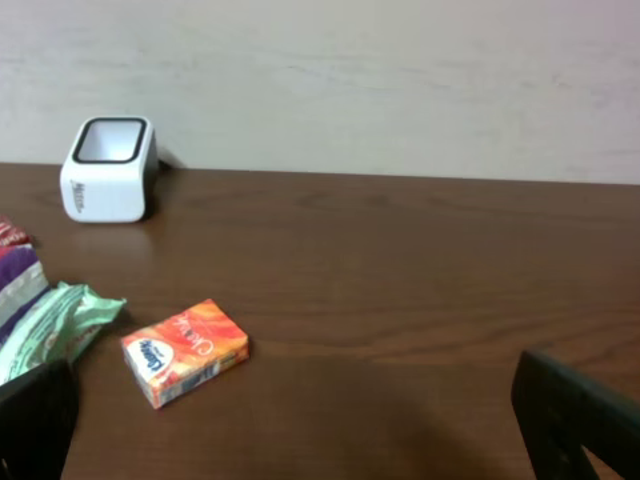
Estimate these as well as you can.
Right now, the orange box at (180,351) is 20.7 cm from the gripper tips.
